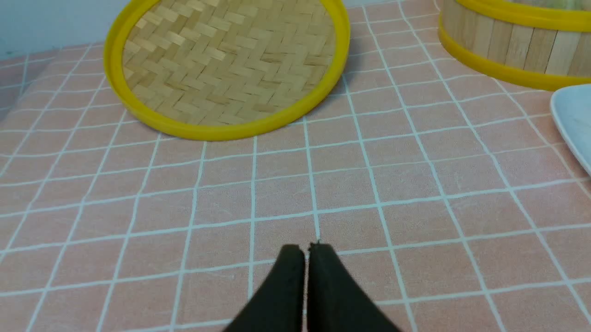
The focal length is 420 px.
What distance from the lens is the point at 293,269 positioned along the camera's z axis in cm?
9.7

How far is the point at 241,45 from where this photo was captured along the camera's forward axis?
0.449 meters

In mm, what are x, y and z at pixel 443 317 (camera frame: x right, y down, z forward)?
(84, 85, 241)

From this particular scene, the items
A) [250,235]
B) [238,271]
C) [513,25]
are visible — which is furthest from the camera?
[513,25]

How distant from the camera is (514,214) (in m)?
0.289

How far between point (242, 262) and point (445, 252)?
0.443 ft

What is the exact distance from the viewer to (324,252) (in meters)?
0.108

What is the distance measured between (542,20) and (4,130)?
53.0 cm

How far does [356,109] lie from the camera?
0.401 m

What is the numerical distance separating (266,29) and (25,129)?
0.907ft

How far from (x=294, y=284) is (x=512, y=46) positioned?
38.1cm

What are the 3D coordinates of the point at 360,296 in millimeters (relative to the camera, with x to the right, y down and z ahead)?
(13, 26, 87)

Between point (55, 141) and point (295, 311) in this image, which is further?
point (55, 141)

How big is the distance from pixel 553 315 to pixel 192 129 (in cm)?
31.1

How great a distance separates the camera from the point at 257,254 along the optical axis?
288 mm

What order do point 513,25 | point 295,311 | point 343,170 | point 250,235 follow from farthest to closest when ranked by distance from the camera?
point 513,25, point 343,170, point 250,235, point 295,311

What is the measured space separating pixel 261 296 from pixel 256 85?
0.366 meters

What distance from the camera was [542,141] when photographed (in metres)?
0.340

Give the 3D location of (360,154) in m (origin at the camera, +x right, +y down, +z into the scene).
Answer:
(0.054, -0.014, 0.352)

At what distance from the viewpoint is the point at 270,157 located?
363 mm

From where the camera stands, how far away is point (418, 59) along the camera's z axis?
0.457 m

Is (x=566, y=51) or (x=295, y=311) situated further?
(x=566, y=51)

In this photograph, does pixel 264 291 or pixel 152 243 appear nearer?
pixel 264 291
